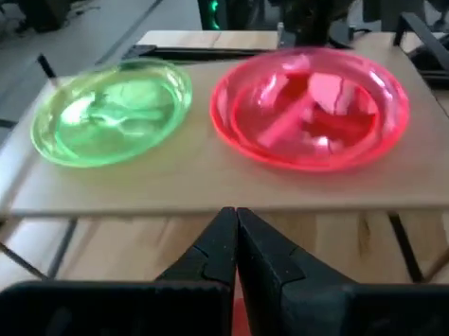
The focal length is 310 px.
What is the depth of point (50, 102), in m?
0.31
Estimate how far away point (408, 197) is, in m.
0.20
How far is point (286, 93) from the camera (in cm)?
27.1
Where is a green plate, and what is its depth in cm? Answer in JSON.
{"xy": [116, 110], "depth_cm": 29.9}
